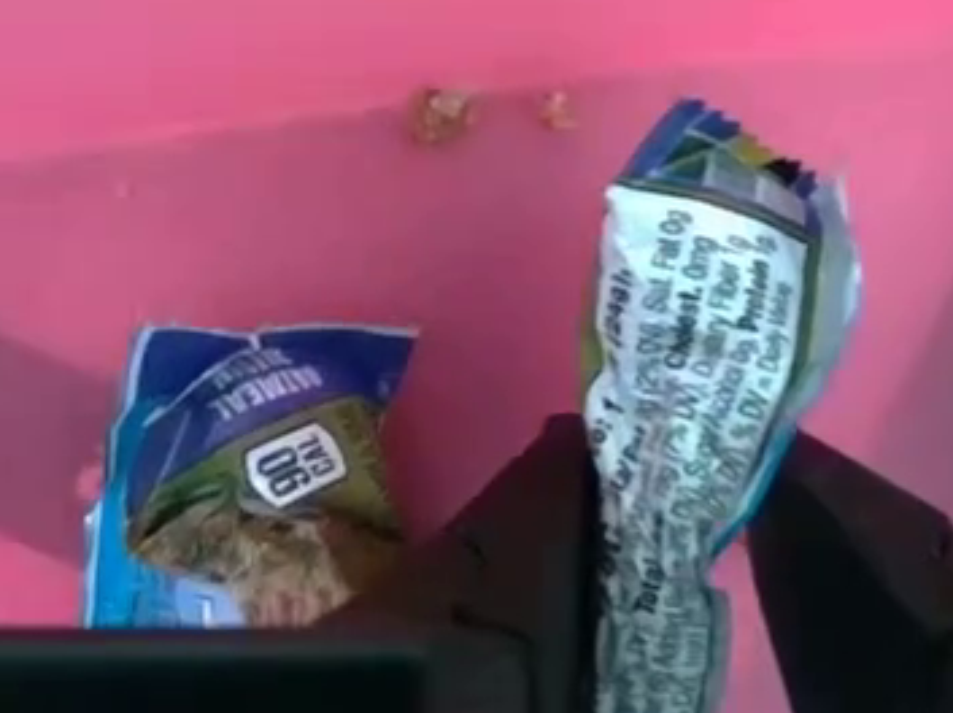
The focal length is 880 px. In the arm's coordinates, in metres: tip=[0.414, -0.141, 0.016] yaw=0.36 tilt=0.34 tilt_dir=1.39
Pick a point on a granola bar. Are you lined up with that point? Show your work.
Granola bar: at (695, 403)
Where the gripper would land: (668, 448)
Error right in the picture ≈ -0.006 m (as if seen from straight overhead; perspective puts the point's pixel right of the landing spot)
Error up in the picture ≈ 0.011 m
Picture right, in the arm's axes = (cos(yaw), sin(yaw)) = (cos(0.36), sin(0.36)) = (0.936, 0.352)
Picture up, in the arm's axes = (-sin(yaw), cos(yaw)) = (-0.352, 0.936)
Move = error right × picture right + error up × picture up = -0.006 × (0.936, 0.352) + 0.011 × (-0.352, 0.936) = (-0.009, 0.008) m
Target = tip + move = (0.414, -0.141) + (-0.009, 0.008) = (0.405, -0.133) m
Distance to move = √((-0.009)² + 0.008²) = 0.012 m
Lined up (within 0.02 m)? 0.012 < 0.02, so yes
